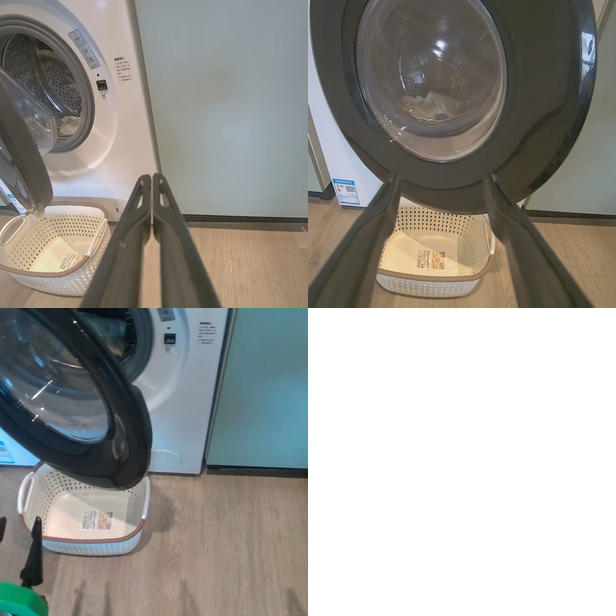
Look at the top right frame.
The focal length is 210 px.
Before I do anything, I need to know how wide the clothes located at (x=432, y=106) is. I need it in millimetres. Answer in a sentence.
Width-wise, the clothes located at (x=432, y=106) comes in at 69 millimetres.
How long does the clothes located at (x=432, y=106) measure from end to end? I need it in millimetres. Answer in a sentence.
Along its longest axis, the clothes located at (x=432, y=106) measures 131 millimetres.
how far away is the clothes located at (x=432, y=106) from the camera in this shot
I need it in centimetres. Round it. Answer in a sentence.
From the lens, the clothes located at (x=432, y=106) is about 50 centimetres away.
